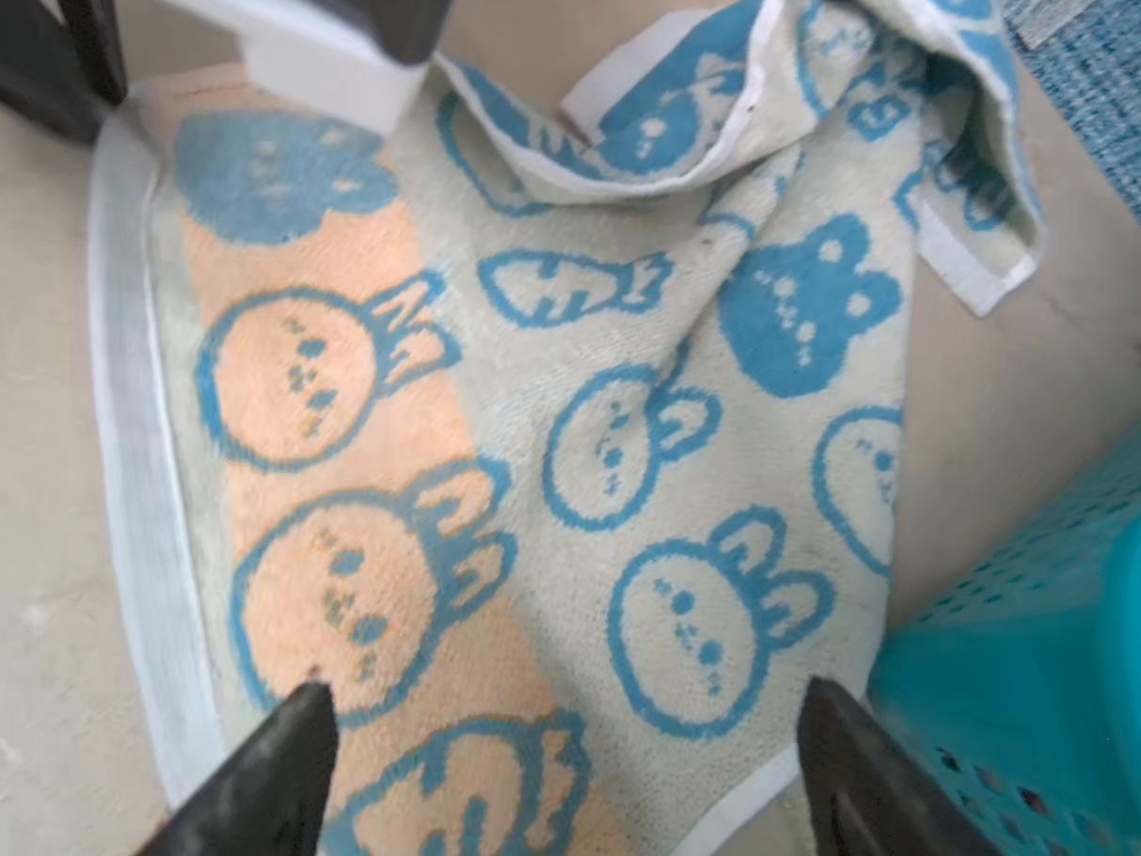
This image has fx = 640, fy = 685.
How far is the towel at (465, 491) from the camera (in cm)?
17.8
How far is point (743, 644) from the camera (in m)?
0.184
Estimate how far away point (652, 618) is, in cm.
18.1
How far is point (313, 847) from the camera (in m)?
0.088
